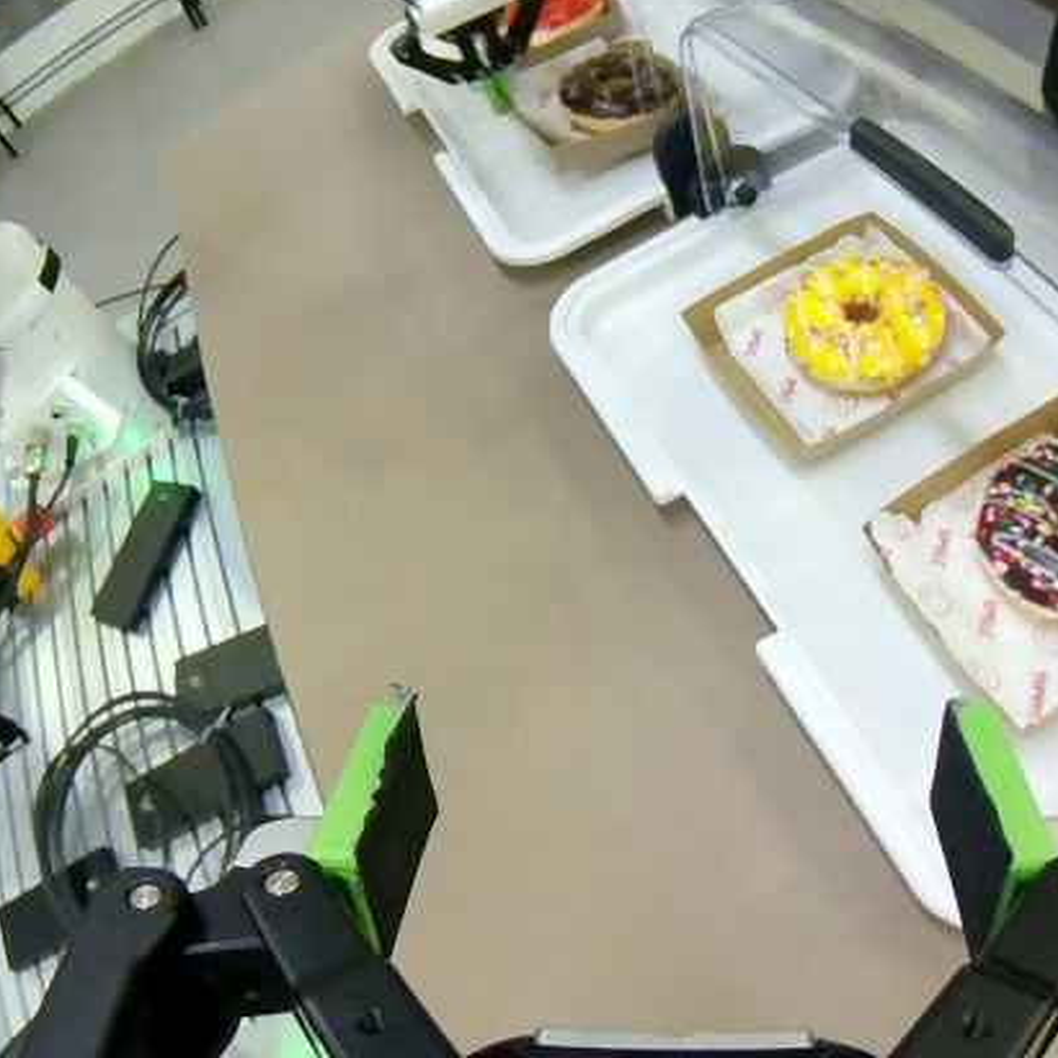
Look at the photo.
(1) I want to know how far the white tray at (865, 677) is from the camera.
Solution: The white tray at (865, 677) sits about 43.8 cm away.
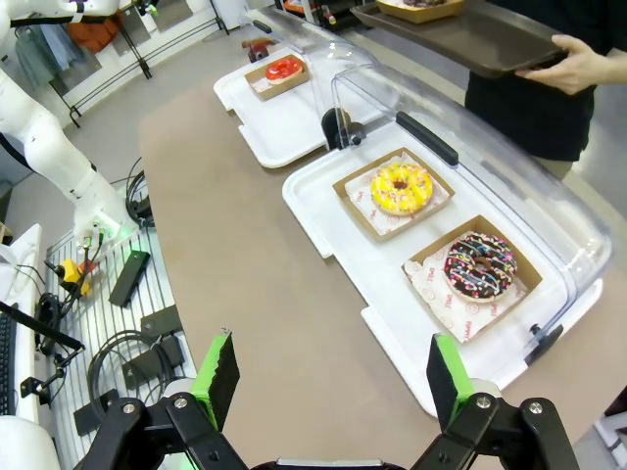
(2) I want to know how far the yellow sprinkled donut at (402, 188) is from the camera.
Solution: The yellow sprinkled donut at (402, 188) sits about 53.1 cm away.
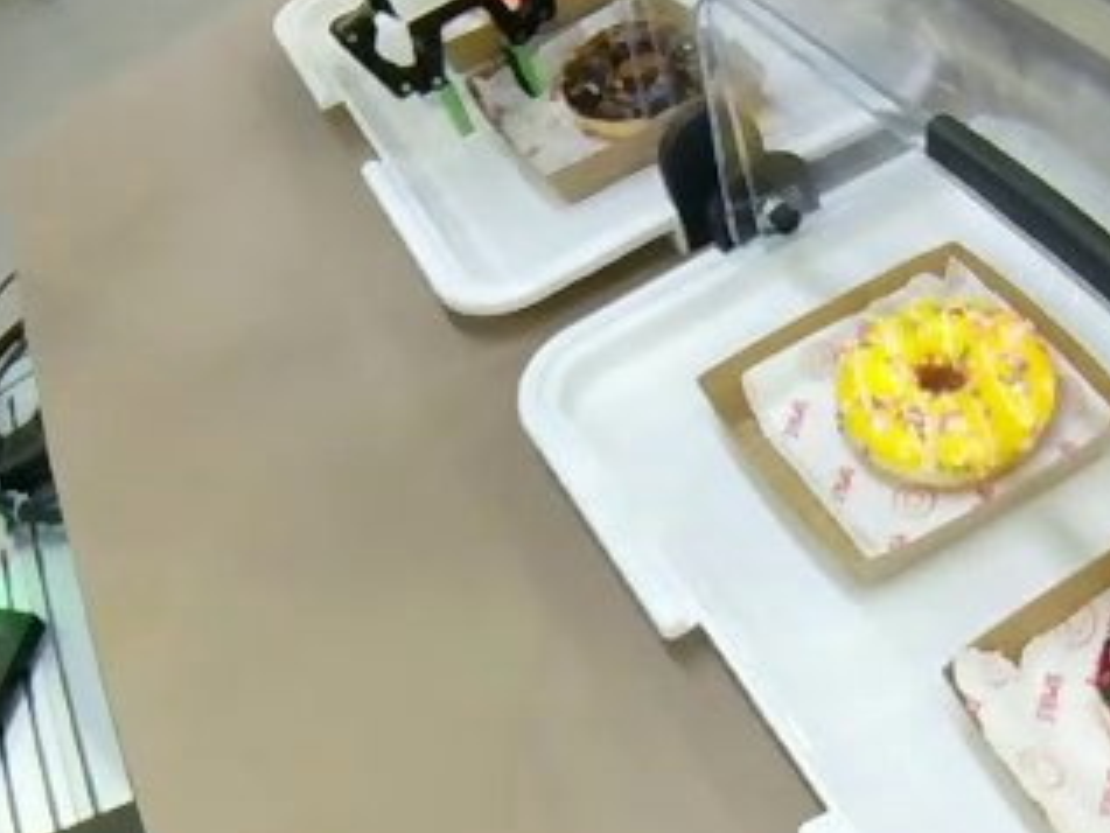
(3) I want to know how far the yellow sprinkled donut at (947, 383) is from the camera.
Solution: The yellow sprinkled donut at (947, 383) sits about 52.6 cm away.
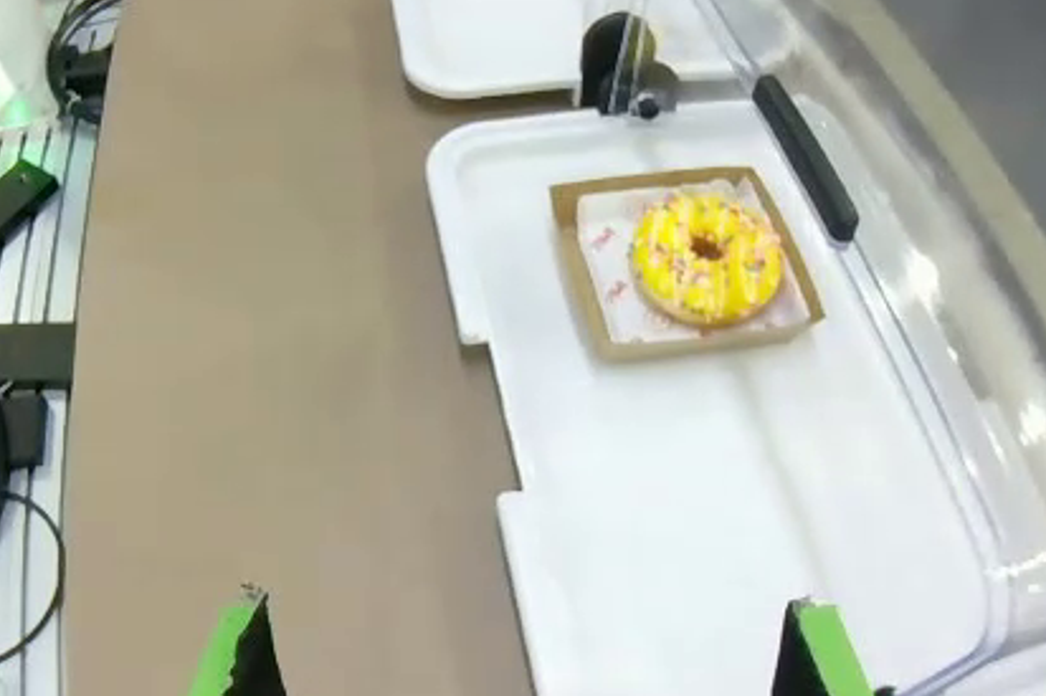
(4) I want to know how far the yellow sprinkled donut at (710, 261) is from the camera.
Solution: The yellow sprinkled donut at (710, 261) sits about 53.9 cm away.
